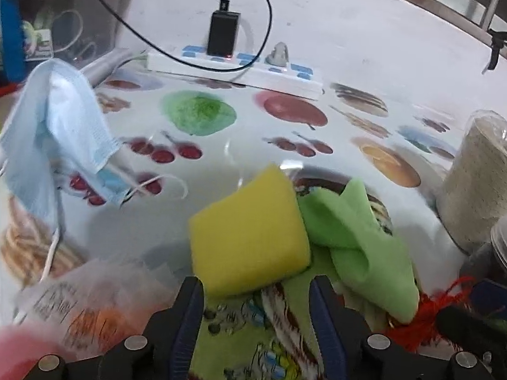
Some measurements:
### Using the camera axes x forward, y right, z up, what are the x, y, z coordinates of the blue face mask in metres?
(0.160, -0.126, 0.050)

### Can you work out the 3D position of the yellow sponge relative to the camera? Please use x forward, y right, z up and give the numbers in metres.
(0.137, -0.003, -0.016)

